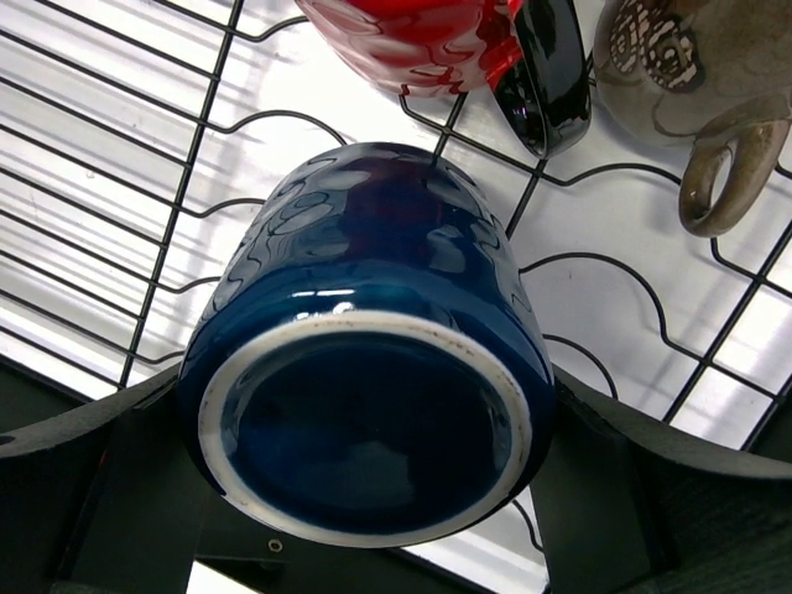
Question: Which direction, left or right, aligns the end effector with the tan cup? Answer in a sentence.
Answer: Measured against the claw, the tan cup lies right.

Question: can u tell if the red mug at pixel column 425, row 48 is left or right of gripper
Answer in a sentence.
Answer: To line up with the red mug at pixel column 425, row 48, the gripper must shift right.

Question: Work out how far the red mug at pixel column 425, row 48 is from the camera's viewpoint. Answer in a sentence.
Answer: The distance between the lens and the red mug at pixel column 425, row 48 is 12 cm.

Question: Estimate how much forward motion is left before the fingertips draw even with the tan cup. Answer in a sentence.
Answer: Depth-wise, along the approach, the tan cup lies in front of the fingers by 4 cm.

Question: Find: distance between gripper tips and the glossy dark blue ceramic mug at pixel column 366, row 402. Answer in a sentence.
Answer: The glossy dark blue ceramic mug at pixel column 366, row 402 lies roughly 6 cm from the fingertips.

